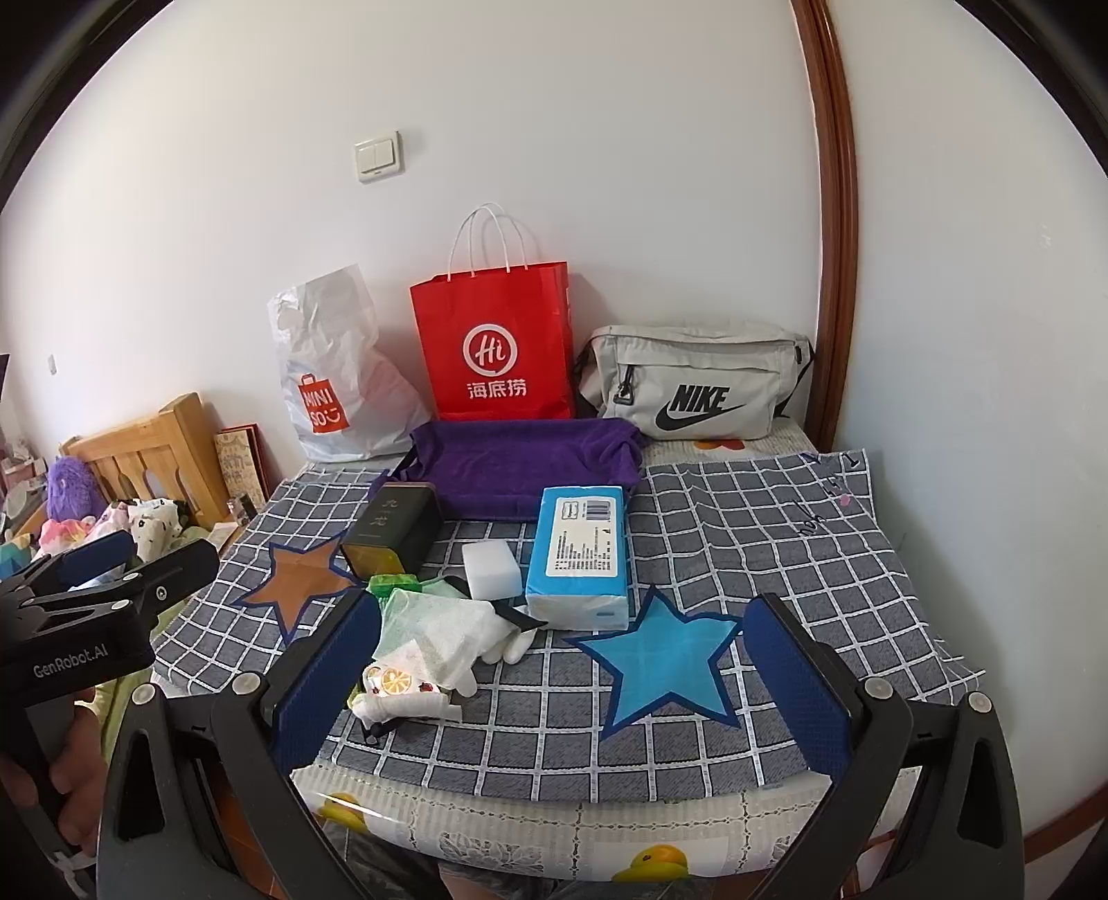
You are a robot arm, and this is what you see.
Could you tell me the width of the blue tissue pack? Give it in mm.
I'd put it at 90 mm.
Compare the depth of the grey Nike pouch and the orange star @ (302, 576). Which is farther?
The grey Nike pouch, it's more distant.
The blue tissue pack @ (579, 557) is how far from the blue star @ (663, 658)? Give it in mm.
That's roughly 121 mm.
